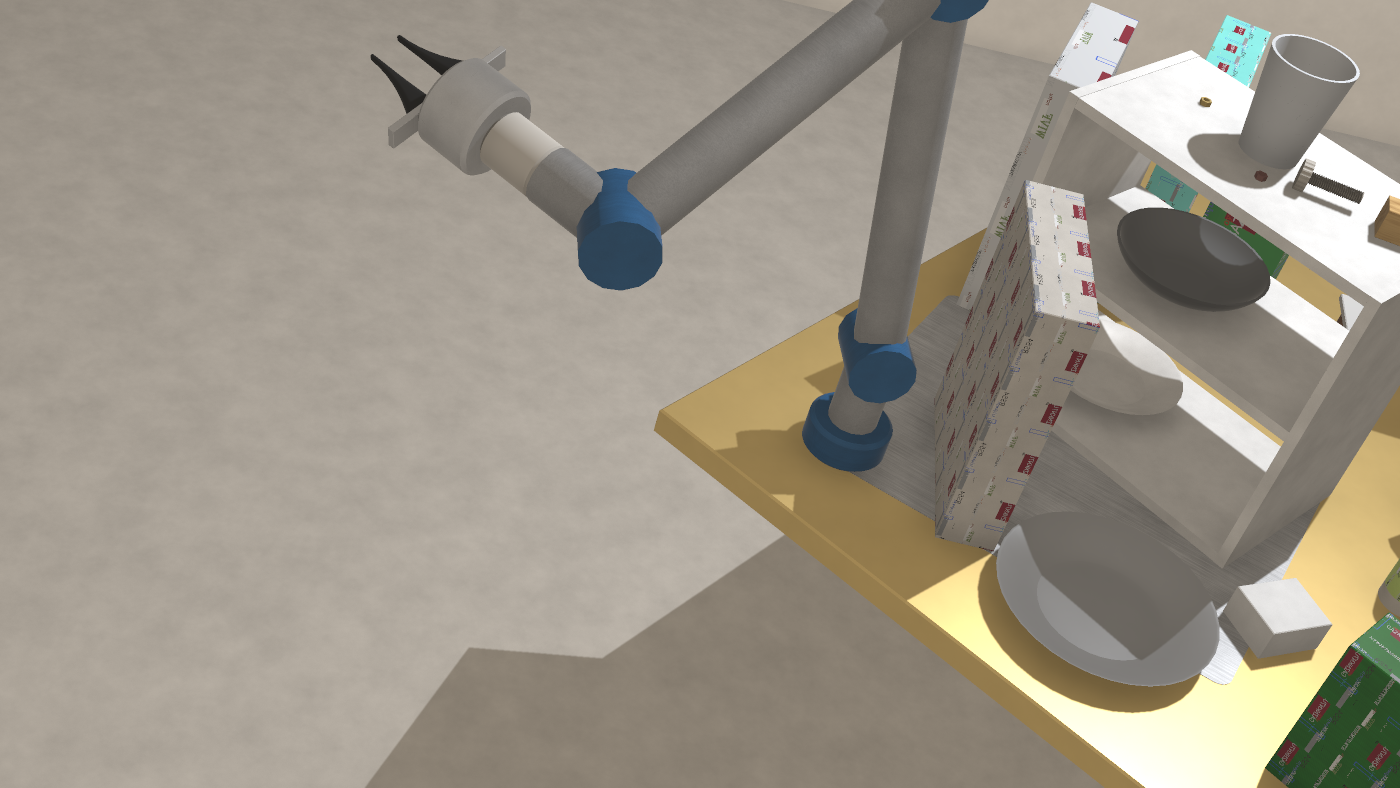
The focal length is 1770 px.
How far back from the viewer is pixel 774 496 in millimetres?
1592

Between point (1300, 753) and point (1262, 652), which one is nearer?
point (1300, 753)

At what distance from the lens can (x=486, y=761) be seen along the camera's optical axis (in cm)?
230.1

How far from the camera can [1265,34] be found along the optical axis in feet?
6.246

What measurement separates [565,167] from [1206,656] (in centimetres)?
70.9

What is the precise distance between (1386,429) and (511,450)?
1346 millimetres

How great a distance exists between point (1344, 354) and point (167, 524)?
5.392 feet

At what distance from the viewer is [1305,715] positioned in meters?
1.427

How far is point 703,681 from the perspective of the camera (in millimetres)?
2489

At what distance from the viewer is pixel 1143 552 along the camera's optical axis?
1623mm

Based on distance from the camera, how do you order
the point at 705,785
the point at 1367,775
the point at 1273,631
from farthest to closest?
the point at 705,785 > the point at 1273,631 > the point at 1367,775

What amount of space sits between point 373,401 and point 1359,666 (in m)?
1.744

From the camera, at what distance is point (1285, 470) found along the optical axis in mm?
1586

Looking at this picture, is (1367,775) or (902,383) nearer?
(1367,775)

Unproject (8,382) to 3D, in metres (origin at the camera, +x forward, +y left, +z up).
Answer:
(2.623, 1.027, 0.017)

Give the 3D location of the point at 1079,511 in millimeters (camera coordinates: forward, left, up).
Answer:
(1672, -359, -111)

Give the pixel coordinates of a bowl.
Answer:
[1191,260]

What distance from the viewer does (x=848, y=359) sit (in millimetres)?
1575
